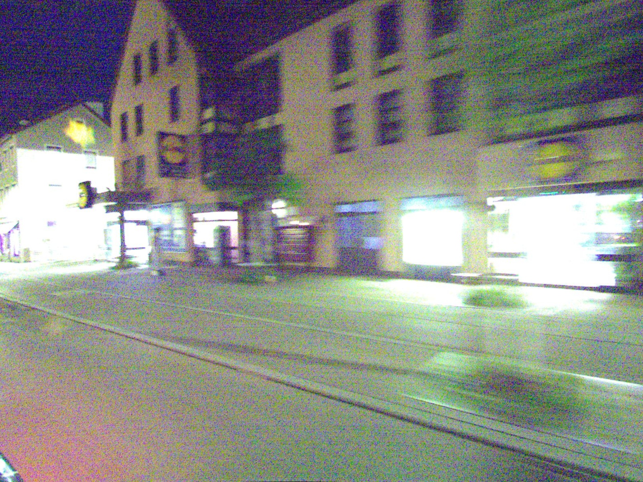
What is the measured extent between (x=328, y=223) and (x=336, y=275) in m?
2.19

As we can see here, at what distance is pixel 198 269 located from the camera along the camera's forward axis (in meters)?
17.4

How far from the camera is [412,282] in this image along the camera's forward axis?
38.2 feet

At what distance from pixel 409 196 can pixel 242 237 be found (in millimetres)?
8489

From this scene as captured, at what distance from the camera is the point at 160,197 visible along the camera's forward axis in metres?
20.5

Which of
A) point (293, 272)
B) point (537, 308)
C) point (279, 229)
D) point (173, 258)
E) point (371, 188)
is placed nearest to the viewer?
point (537, 308)

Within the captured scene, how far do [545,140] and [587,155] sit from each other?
0.91 metres

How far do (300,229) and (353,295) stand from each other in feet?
20.7

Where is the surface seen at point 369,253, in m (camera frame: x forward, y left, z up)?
(13.75, -1.62, -0.41)

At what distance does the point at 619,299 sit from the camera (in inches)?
339

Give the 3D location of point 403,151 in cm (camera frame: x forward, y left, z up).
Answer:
(1270, -254, 271)

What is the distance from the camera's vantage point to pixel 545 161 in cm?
972

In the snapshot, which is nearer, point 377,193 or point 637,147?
point 637,147

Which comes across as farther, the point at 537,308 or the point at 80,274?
the point at 80,274

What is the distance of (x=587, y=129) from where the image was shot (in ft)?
30.9

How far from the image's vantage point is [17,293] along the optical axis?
38.9 feet

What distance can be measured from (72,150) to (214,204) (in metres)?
20.9

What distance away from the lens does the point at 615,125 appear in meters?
9.07

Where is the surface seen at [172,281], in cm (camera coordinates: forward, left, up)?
(1294, 492, -131)

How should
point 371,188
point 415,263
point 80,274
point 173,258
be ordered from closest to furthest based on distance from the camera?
point 415,263 < point 371,188 < point 80,274 < point 173,258

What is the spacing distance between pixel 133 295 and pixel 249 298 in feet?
11.9

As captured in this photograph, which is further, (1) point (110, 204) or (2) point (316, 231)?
(1) point (110, 204)

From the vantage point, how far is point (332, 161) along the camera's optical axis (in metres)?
14.6
